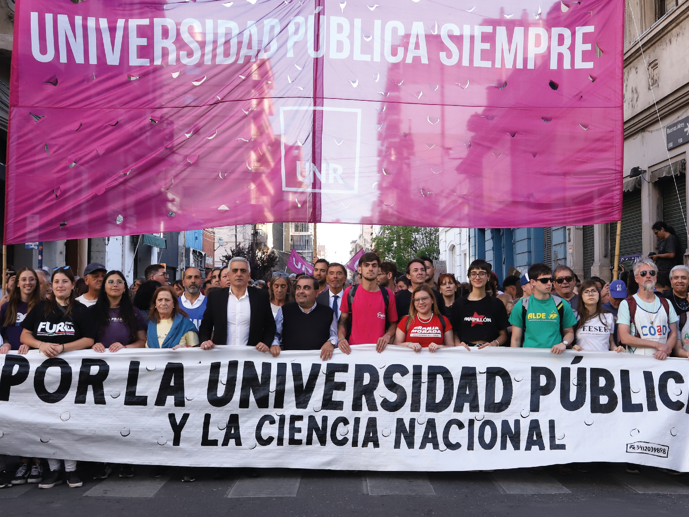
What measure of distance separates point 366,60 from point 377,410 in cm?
308

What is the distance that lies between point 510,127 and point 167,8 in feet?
10.6

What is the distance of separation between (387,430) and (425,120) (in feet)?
8.93

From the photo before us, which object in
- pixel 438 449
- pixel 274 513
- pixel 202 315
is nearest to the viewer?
pixel 274 513

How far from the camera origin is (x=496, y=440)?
5.69 metres

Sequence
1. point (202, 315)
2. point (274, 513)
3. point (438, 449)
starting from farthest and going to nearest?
1. point (202, 315)
2. point (438, 449)
3. point (274, 513)

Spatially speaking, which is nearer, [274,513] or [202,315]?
[274,513]

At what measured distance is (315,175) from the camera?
245 inches

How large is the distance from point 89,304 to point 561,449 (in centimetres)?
420

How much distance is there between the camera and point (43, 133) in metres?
6.14

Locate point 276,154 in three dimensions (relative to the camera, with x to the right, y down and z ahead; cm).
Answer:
(-58, -91, 619)

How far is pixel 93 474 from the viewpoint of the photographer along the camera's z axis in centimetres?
597

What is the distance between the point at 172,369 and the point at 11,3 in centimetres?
1140

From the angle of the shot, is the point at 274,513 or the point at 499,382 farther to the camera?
the point at 499,382

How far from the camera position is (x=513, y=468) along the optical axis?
18.9 ft

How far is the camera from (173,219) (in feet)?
20.1

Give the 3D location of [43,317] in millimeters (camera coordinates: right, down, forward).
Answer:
(-2445, 477, 5889)

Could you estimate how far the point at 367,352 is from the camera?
5955 mm

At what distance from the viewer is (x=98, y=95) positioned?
244 inches

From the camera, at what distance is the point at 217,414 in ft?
19.2

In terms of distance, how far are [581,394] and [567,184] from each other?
1.85m

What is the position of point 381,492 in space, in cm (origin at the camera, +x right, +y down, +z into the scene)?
(28, 175, 527)
